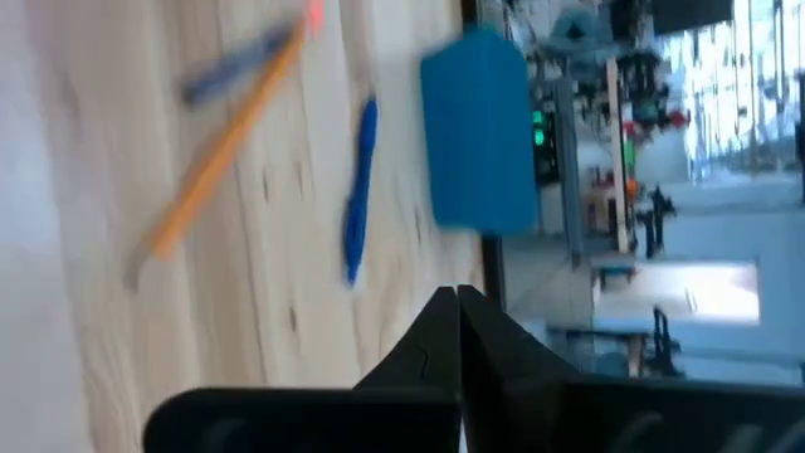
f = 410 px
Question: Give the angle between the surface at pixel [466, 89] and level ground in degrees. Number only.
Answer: 85

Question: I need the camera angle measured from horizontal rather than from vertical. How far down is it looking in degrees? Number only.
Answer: 32

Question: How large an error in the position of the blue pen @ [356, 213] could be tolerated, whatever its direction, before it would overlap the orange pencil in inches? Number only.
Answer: 2.5

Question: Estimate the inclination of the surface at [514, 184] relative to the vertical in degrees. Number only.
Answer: 24

